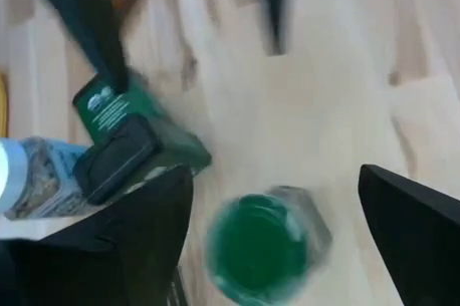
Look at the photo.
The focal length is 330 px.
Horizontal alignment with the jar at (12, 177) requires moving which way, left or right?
Left
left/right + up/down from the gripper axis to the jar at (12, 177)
139 millimeters left, then 32 millimeters down
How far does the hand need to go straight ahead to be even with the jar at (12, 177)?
Around 63 millimeters
